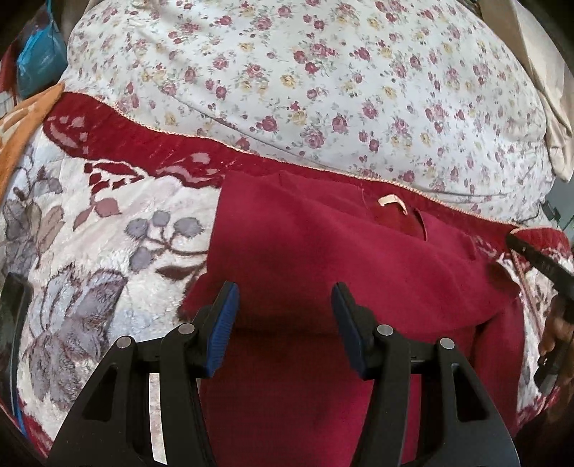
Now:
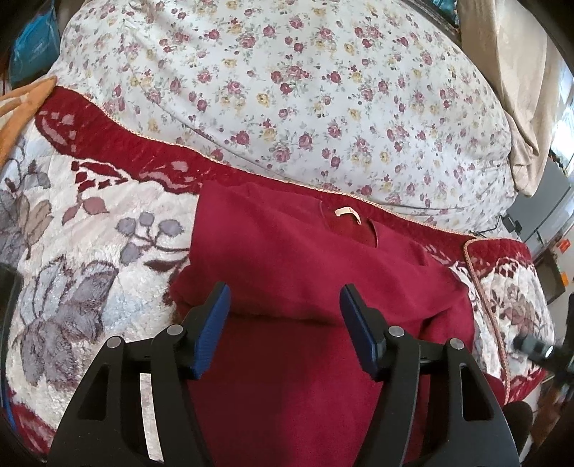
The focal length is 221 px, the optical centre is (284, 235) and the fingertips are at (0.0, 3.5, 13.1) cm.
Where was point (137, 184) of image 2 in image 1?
[153, 180]
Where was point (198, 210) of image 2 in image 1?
[219, 205]
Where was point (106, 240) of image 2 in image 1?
[114, 245]
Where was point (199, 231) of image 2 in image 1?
[219, 230]
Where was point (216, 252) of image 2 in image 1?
[237, 253]
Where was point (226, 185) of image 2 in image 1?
[254, 176]
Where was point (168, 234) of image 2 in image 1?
[186, 234]
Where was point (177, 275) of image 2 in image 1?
[194, 283]
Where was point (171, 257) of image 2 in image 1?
[188, 262]
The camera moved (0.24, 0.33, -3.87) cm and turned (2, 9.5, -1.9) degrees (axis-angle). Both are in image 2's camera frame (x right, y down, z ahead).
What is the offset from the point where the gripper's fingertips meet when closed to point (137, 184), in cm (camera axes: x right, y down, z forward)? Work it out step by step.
Same point in image 1: (153, 180)
Lens distortion: too large to triangulate
Estimated depth ≈ 23.4 cm
Right of the camera ≈ -19.0 cm
Down from the camera ≈ -6.7 cm
From the fingertips = (right, down, depth) − fingertips = (-19.0, -6.7, 23.4) − (0.0, 3.5, 13.1) = (-19.0, -10.2, 10.3) cm
Between the fingers? no
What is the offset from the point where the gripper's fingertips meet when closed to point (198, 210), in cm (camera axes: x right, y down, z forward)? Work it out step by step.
Same point in image 1: (219, 205)
Lens distortion: too large to triangulate
Estimated depth ≈ 21.4 cm
Right of the camera ≈ -8.8 cm
Down from the camera ≈ -2.6 cm
From the fingertips = (right, down, depth) − fingertips = (-8.8, -2.6, 21.4) − (0.0, 3.5, 13.1) = (-8.8, -6.1, 8.3) cm
Between the fingers? no
